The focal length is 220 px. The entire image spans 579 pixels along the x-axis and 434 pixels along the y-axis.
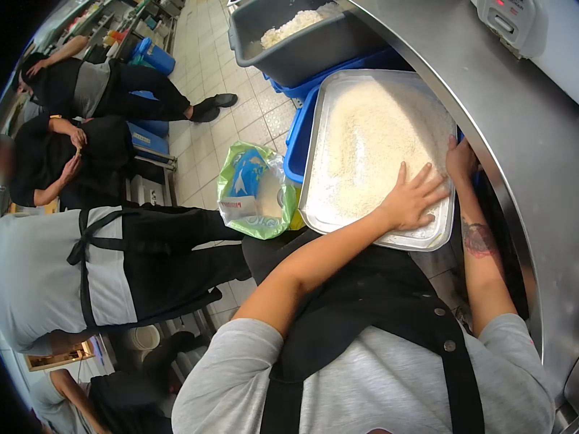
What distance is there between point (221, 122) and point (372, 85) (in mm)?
1316

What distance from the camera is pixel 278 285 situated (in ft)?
0.921

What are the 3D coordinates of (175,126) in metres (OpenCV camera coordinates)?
(-1.086, -0.847, 1.782)

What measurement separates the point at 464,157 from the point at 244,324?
0.482m

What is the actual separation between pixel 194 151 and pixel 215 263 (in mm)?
1147

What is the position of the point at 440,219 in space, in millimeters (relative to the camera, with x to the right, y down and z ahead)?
(330, 1, 410)

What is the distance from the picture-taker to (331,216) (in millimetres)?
514

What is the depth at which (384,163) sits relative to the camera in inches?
18.25

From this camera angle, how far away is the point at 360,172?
49.8 centimetres

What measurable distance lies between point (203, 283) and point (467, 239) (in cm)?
81.9

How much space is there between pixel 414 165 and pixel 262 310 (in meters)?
0.423

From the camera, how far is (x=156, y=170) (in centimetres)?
152.6

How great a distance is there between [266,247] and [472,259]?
20.54 inches

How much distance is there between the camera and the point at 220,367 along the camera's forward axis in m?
0.168

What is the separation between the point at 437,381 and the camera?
12.4cm

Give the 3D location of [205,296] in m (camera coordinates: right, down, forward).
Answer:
(-0.330, 0.299, 0.778)

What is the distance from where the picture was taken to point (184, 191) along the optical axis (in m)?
1.578

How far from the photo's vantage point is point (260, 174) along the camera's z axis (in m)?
0.972
